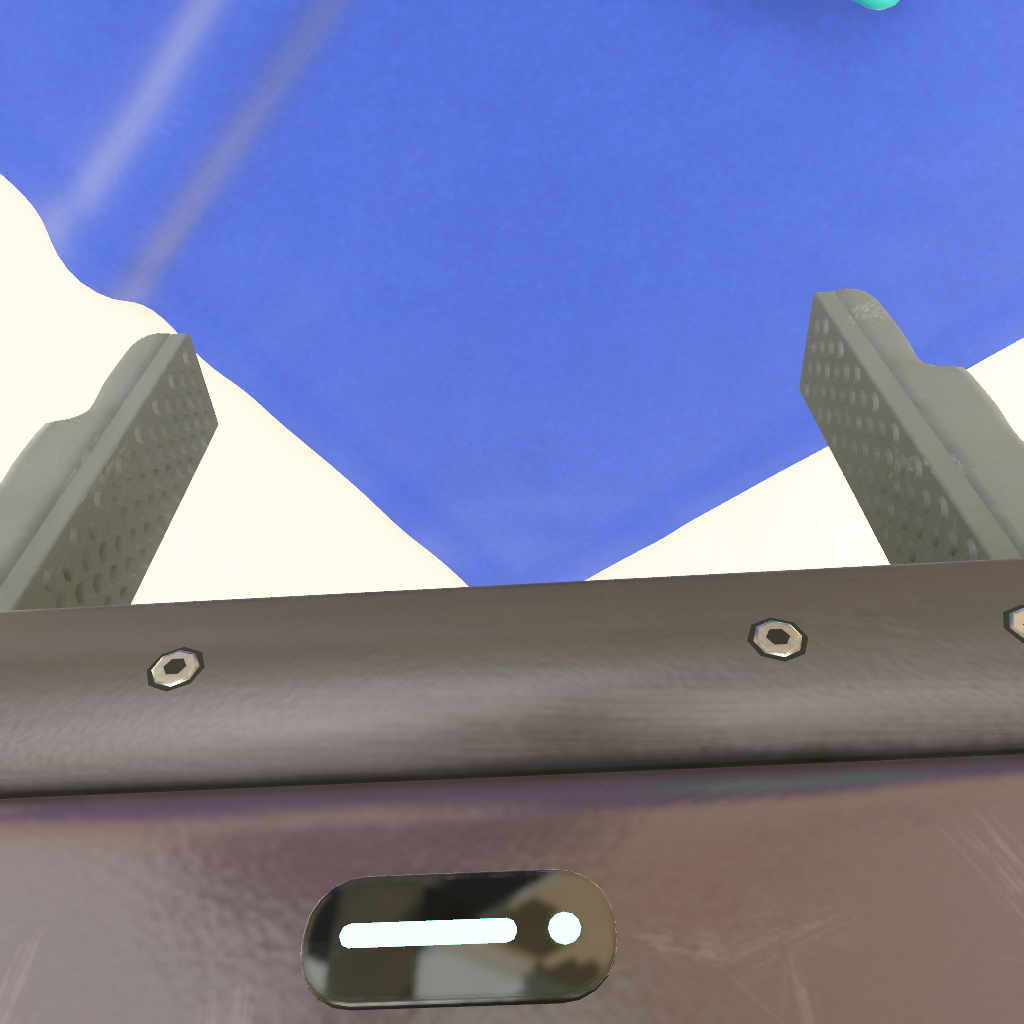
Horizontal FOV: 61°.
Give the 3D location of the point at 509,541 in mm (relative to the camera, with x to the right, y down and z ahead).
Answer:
(-1, 13, 371)

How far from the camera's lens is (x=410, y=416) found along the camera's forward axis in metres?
0.33

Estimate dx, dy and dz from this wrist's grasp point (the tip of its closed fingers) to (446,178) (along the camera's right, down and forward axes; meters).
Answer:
(-0.019, -0.078, 0.116)

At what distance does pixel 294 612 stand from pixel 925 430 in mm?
87

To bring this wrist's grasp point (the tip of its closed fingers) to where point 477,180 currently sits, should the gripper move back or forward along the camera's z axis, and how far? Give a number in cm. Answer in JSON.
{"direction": "forward", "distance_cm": 11.7}

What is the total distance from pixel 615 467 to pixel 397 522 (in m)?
0.09

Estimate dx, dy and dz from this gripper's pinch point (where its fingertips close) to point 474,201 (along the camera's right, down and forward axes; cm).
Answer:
(-1.0, -7.3, 12.1)

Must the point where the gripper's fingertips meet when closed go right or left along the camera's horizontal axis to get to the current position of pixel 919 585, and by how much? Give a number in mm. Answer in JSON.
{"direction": "right", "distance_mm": 37}

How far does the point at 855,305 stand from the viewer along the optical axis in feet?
0.48

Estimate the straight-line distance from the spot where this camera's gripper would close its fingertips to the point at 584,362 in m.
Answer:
0.16

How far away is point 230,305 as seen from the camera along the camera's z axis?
0.30 m

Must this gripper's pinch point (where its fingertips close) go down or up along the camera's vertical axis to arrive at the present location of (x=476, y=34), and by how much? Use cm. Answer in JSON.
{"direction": "up", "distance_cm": 11.0}

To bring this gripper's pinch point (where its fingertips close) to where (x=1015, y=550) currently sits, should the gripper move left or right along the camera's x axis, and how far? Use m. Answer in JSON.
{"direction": "right", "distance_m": 0.058}

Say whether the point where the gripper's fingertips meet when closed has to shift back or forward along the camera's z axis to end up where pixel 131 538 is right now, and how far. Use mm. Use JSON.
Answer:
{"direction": "back", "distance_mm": 31}

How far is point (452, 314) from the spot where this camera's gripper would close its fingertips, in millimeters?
152

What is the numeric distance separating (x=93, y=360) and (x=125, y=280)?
2.03 inches

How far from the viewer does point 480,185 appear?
279mm

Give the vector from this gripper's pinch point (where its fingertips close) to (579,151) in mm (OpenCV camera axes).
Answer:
(23, -85, 111)

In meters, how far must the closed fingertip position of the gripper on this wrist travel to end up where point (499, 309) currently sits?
0.15

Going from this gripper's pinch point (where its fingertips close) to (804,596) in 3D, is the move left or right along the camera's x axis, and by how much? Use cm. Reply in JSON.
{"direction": "right", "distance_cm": 2.7}
